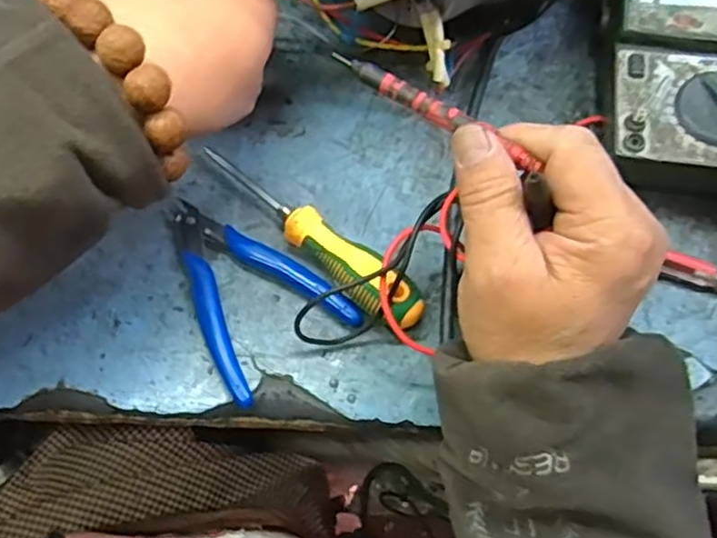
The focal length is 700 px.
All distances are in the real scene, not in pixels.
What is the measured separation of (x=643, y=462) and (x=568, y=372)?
0.056 m

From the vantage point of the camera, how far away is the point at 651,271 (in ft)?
0.966

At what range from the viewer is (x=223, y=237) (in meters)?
0.394

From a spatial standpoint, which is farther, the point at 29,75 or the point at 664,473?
the point at 664,473

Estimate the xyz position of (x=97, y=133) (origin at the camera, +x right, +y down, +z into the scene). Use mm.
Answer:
(-100, -52, 264)

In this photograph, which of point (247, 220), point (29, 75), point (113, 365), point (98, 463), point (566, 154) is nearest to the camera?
point (29, 75)

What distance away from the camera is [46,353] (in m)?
0.361

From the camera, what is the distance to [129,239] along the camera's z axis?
1.296 feet

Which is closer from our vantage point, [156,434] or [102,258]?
[102,258]

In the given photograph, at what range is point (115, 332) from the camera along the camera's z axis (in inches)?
14.47

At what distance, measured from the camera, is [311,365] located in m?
0.375

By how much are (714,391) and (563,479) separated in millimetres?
147

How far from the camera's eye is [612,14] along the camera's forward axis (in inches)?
17.79

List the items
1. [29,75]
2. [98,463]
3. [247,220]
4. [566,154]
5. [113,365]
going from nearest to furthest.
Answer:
[29,75] < [566,154] < [113,365] < [247,220] < [98,463]

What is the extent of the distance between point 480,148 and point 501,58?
0.638 ft

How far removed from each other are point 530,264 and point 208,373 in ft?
0.572

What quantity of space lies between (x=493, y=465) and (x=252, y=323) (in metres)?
0.148

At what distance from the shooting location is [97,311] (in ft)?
1.220

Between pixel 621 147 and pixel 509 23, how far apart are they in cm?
9.6

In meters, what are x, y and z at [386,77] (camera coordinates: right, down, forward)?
(0.012, -0.088, 0.331)

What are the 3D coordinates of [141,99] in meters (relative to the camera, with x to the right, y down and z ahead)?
(-0.085, -0.066, 0.272)

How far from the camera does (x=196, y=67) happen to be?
29.9 centimetres

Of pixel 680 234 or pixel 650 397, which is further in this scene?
pixel 680 234
